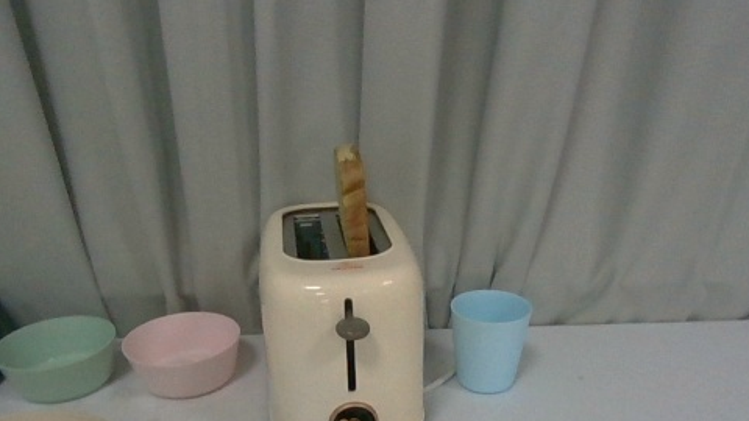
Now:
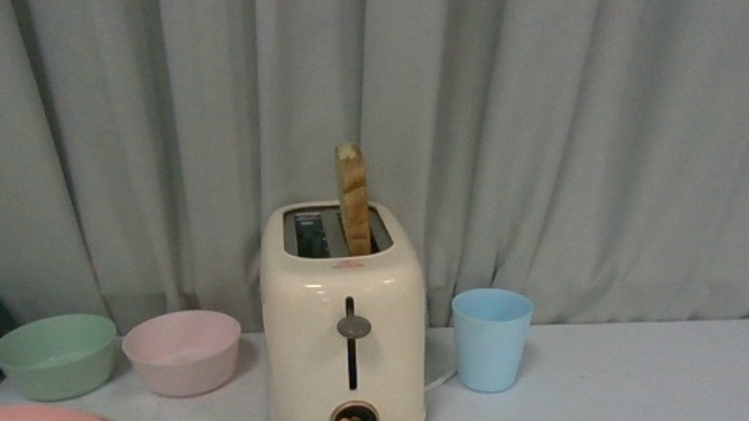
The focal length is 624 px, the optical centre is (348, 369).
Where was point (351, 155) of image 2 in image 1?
[350, 157]
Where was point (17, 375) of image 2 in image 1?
[17, 376]
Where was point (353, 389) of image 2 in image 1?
[352, 390]
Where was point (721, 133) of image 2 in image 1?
[719, 134]
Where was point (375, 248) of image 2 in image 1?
[374, 250]
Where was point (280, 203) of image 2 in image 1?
[279, 205]
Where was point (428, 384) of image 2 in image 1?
[427, 385]
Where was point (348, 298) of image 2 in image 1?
[347, 300]
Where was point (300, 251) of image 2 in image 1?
[299, 253]
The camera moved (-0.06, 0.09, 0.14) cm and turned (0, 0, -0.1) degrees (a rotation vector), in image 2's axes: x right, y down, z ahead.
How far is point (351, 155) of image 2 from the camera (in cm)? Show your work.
Match in image 1: (350, 157)
Lens distortion: small
Corrected for the turn = (350, 157) rotated by (0, 0, 0.1) degrees = (350, 157)
Parallax in y = 157 - 155 = 2 px, too small to triangulate
Estimated depth ≈ 50.8 cm
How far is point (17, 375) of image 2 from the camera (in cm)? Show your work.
Match in image 1: (17, 376)
Lens distortion: small
Corrected for the turn = (17, 376) rotated by (0, 0, 0.1) degrees = (17, 375)
Parallax in x = 17 - 17 = 0 px, too small to triangulate
Estimated depth ≈ 59.7 cm
